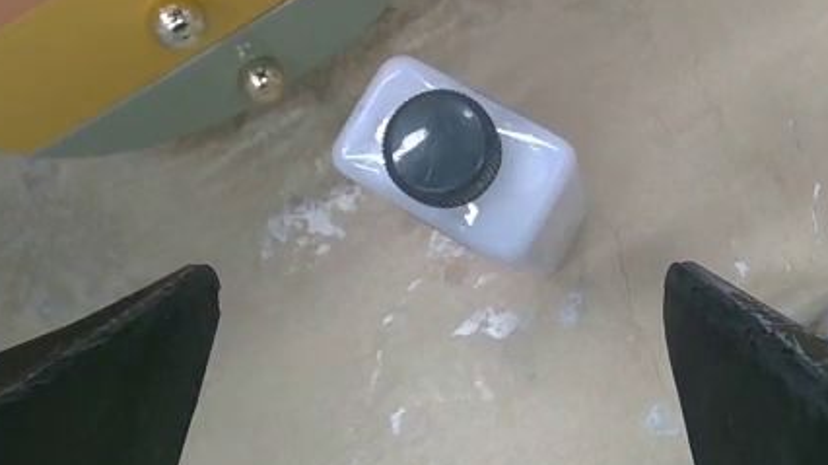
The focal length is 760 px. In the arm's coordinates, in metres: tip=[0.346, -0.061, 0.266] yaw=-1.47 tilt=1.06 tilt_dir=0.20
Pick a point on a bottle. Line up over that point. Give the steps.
Bottle: pixel (490, 178)
Going straight down, the gripper lands at: (546, 309)
Error right in the picture ≈ -0.002 m
Error up in the picture ≈ 0.036 m
Picture right, in the arm's axes = (cos(yaw), sin(yaw)) = (cos(-1.47), sin(-1.47)) = (0.101, -0.995)
Picture up, in the arm's axes = (-sin(yaw), cos(yaw)) = (0.995, 0.101)
Move = error right * picture right + error up * picture up = -0.002 * (0.101, -0.995) + 0.036 * (0.995, 0.101) = (0.036, 0.006) m
Goal = tip + move = (0.346, -0.061) + (0.036, 0.006) = (0.382, -0.055) m
Length of the move = sqrt(0.036^2 + 0.006^2) = 0.036 m
Lined up before the move (within 0.02 m)? 0.036 >= 0.02, so no
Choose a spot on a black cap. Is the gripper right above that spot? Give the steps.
Black cap: pixel (442, 139)
Going straight down, the gripper lands at: (546, 309)
Error right in the picture ≈ -0.015 m
Error up in the picture ≈ 0.047 m
Picture right, in the arm's axes = (cos(yaw), sin(yaw)) = (cos(-1.47), sin(-1.47)) = (0.101, -0.995)
Picture up, in the arm's axes = (-sin(yaw), cos(yaw)) = (0.995, 0.101)
Move = error right * picture right + error up * picture up = -0.015 * (0.101, -0.995) + 0.047 * (0.995, 0.101) = (0.045, 0.020) m
Goal = tip + move = (0.346, -0.061) + (0.045, 0.020) = (0.391, -0.041) m
Length of the move = sqrt(0.045^2 + 0.020^2) = 0.049 m
Lined up (within 0.02 m)? 0.049 >= 0.02, so no
